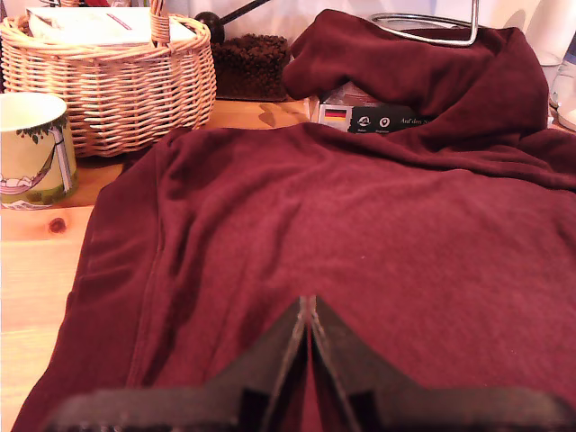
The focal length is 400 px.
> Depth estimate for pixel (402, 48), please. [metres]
~0.495 metres
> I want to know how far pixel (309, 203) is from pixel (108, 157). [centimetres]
~24.1 centimetres
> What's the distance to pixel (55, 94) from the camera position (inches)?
~16.2 inches
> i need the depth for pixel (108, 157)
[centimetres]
~46.1 centimetres
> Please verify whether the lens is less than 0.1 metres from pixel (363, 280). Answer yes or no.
no
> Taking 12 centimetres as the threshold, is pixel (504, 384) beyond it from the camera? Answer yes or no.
yes
